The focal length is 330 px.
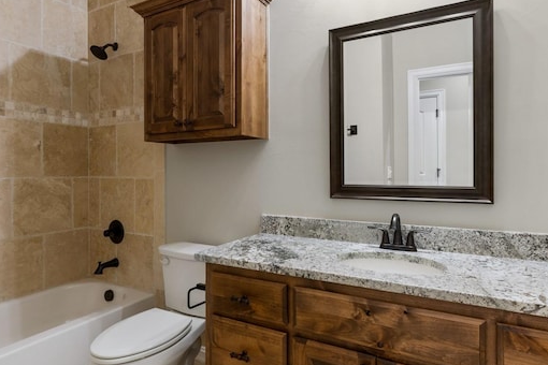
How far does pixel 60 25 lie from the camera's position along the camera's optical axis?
2364mm

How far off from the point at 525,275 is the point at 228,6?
63.5 inches

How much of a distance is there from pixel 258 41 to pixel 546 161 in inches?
53.7

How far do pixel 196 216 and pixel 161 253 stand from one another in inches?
11.9

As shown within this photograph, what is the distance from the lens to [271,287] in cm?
120

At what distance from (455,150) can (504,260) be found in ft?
1.51

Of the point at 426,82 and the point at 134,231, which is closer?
the point at 426,82

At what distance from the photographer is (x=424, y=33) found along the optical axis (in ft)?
4.67

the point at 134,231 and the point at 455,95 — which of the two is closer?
the point at 455,95

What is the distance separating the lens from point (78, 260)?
8.31 ft

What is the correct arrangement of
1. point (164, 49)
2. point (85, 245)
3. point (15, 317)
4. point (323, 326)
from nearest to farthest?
point (323, 326) → point (164, 49) → point (15, 317) → point (85, 245)

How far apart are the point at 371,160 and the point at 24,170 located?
2197mm

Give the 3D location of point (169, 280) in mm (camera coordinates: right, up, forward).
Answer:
(-606, -566, 1929)

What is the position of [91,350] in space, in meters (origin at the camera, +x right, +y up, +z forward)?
(-0.77, -0.71, 1.43)

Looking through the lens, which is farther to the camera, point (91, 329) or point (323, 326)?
point (91, 329)

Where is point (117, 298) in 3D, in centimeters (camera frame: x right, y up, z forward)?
(-109, -81, 234)

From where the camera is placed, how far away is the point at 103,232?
2487 mm

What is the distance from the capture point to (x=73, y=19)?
2.44 meters

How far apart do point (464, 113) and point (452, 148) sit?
0.50 ft

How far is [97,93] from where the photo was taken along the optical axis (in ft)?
8.23

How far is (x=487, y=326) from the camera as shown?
2.97 feet

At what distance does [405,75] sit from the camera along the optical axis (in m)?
1.48

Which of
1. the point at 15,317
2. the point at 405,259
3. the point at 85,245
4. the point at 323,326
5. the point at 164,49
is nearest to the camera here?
the point at 323,326
